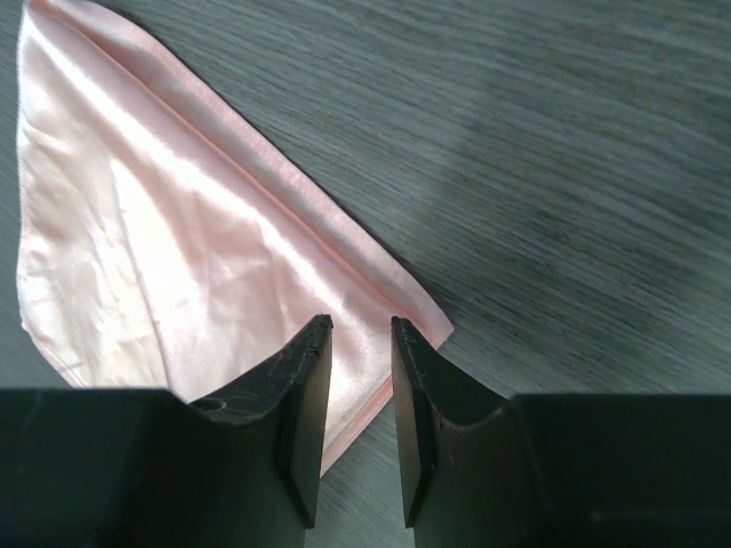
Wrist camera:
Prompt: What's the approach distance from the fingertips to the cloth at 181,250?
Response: 6.6 centimetres

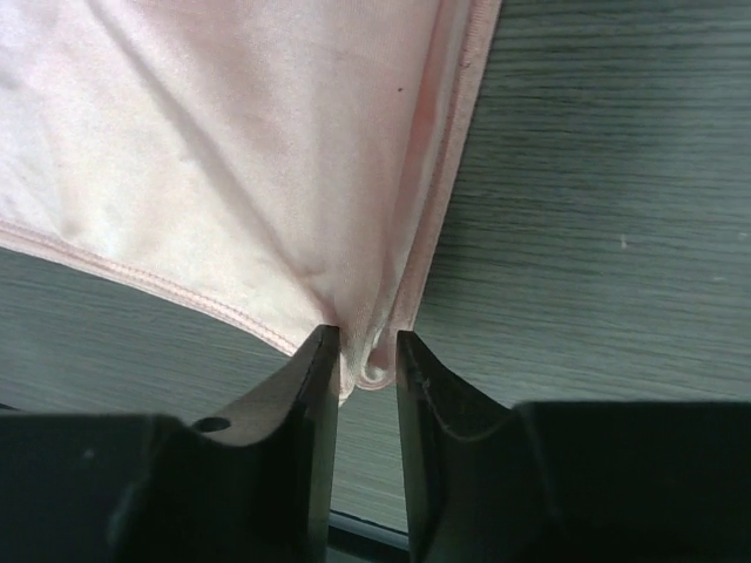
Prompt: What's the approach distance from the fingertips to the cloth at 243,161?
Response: 4.3 centimetres

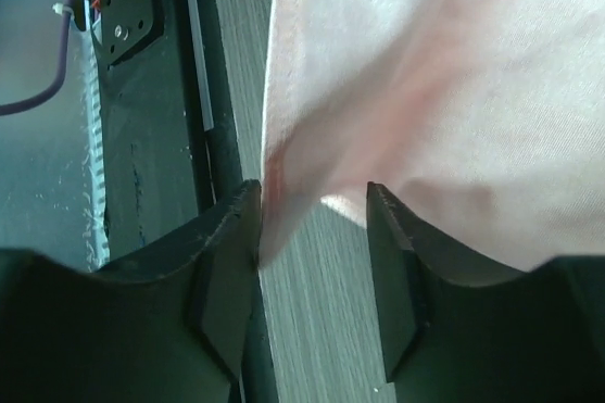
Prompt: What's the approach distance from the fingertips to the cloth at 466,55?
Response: 4.1 centimetres

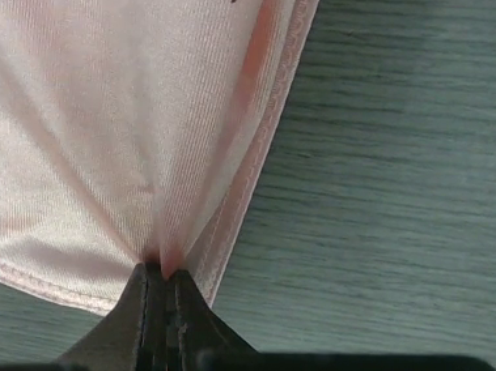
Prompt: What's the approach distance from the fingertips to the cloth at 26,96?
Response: 3.1 centimetres

